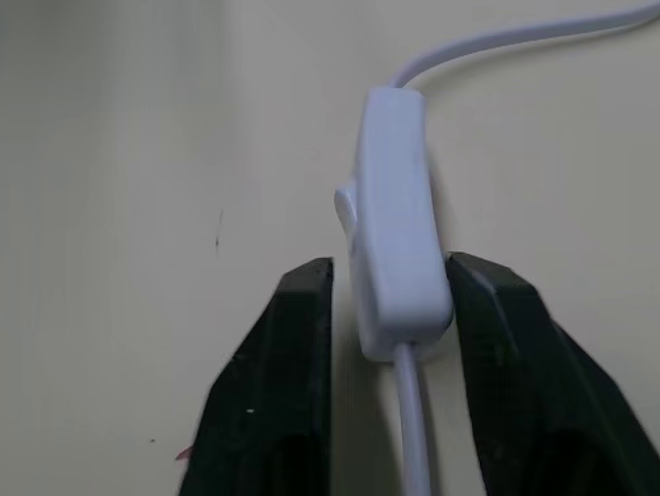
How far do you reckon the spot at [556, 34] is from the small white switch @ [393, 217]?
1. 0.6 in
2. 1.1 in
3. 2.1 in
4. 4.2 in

4.

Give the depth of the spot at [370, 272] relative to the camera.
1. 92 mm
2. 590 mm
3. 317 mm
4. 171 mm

1.

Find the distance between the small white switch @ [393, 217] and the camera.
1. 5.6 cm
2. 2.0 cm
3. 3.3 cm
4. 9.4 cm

4.

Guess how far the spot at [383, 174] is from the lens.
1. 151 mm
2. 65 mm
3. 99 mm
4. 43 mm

3.

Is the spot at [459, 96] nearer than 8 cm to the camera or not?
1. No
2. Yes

1.

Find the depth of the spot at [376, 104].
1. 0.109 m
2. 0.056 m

1.

